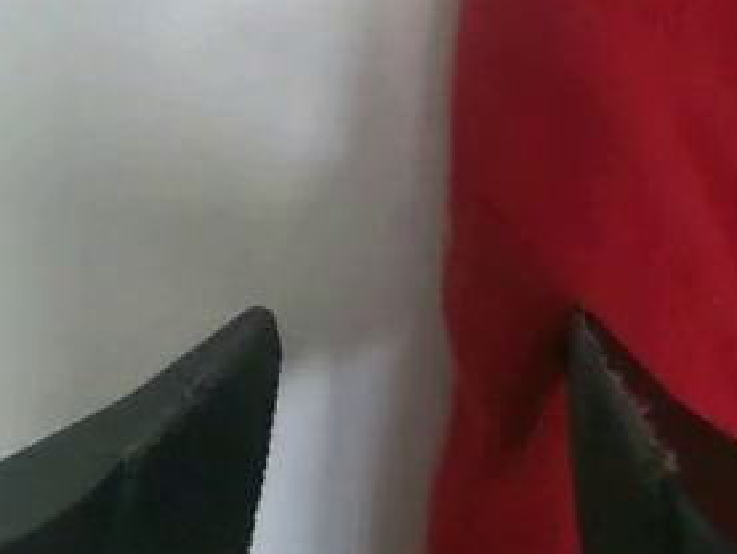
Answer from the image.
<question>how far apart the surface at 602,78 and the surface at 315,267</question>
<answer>~5 centimeters</answer>
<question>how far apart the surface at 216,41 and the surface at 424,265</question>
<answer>~5 centimeters</answer>
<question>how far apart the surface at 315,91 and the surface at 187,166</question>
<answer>~2 centimeters</answer>
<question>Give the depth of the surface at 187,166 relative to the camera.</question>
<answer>Roughly 14 centimeters from the viewpoint.</answer>
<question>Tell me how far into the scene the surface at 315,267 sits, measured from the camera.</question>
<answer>Maybe 15 centimeters.</answer>
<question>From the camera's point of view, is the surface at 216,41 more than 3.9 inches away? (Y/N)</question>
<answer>Y</answer>
